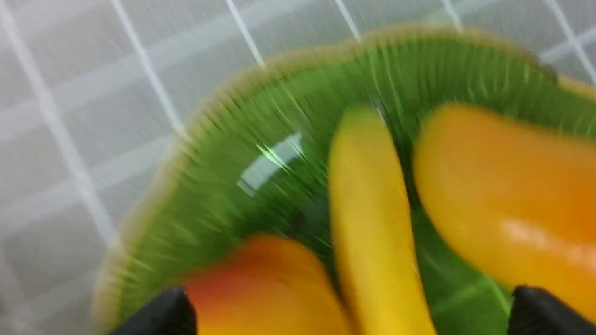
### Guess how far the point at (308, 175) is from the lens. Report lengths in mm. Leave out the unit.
263

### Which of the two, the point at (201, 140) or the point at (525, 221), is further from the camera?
point at (201, 140)

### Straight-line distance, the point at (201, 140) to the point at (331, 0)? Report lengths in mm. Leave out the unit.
106

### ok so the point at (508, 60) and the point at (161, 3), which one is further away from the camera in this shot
point at (161, 3)

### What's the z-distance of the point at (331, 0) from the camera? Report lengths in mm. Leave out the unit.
304

